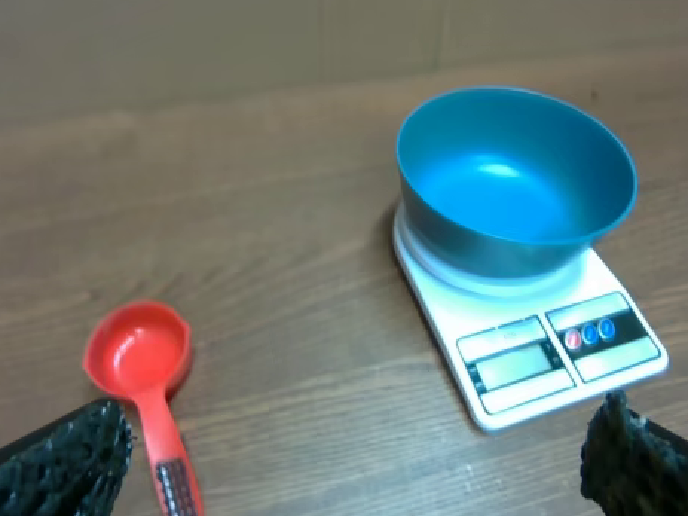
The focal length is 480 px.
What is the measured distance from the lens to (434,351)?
35.0cm

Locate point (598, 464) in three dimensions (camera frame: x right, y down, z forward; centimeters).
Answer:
(5.1, 4.2, 9.5)

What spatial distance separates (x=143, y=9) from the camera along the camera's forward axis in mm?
473

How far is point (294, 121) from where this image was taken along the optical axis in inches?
20.72

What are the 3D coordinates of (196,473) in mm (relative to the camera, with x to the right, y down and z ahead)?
(-89, 131, 298)

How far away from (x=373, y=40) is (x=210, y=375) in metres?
0.417

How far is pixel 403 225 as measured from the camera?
0.383 m

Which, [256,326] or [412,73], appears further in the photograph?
[412,73]

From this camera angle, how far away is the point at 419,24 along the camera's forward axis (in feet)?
1.821

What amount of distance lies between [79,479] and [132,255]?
35.2 centimetres

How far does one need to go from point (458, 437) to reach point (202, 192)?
308mm

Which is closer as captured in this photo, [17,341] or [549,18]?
[17,341]

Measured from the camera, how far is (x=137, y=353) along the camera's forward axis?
0.337 m

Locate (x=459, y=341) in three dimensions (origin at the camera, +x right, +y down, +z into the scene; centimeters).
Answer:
(8.0, 5.7, 33.1)

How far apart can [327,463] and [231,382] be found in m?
0.086

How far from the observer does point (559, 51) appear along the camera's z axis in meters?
0.628

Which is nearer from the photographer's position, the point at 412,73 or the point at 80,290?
the point at 80,290

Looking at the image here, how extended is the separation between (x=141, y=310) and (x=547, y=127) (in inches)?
13.28

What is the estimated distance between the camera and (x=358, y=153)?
492 mm

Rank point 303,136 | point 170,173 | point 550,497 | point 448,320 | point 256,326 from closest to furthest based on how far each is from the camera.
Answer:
point 550,497
point 448,320
point 256,326
point 170,173
point 303,136

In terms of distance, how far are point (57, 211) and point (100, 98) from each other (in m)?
0.155

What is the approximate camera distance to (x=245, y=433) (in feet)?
1.028

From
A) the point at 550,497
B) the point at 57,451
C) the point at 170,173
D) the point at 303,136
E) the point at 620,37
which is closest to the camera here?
the point at 57,451
